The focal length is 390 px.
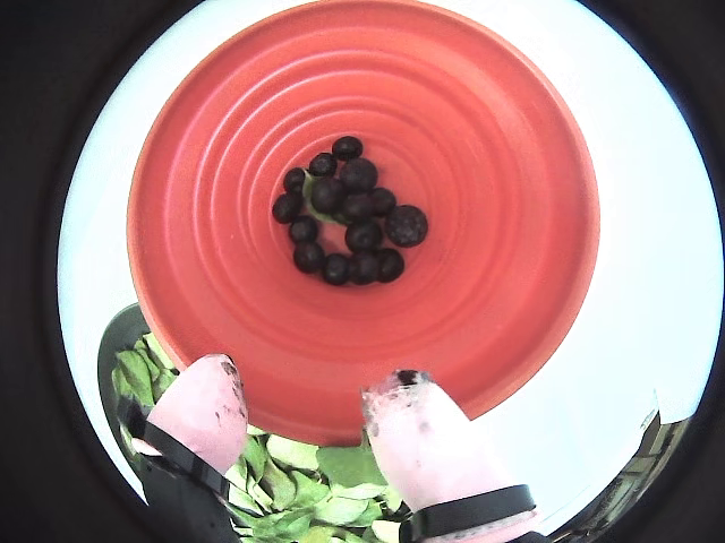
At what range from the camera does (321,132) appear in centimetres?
18.5

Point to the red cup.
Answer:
(227, 171)
